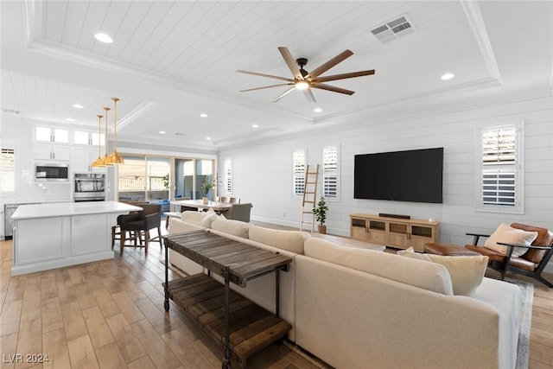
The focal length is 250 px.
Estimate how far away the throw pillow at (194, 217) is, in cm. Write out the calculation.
Endpoints: (181, 213), (202, 219)
Actual size ≈ 32.3 cm
Size in pixels = √((202 - 181)² + (219 - 213)²) = 22 px
Depth = focal length · actual size / size in pixels = 250 · 32.3 / 22 = 367.0 cm
